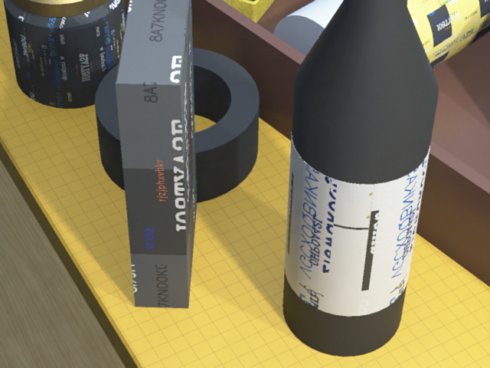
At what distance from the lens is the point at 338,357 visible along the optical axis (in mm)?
721

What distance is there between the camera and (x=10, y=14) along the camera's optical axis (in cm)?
83.4

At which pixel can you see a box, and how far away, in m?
[158, 149], 0.648 m

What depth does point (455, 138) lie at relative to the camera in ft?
2.817

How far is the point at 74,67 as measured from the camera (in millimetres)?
847

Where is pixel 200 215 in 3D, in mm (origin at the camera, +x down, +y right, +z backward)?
(22, -31, -805)

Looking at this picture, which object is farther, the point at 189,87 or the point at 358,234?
the point at 189,87

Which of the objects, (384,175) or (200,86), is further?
(200,86)

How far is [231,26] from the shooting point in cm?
84.6

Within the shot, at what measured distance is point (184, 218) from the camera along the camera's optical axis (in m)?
0.687

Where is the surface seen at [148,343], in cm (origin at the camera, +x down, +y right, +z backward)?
(9.9, -6.0, -72.7)

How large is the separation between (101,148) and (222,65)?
0.106 m

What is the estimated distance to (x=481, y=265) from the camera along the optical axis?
75.8 cm

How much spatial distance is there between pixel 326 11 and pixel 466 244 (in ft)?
0.629

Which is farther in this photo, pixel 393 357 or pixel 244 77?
pixel 244 77

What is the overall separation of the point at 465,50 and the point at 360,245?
0.334 metres

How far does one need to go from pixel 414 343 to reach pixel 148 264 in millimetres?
172

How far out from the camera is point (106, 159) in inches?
32.26
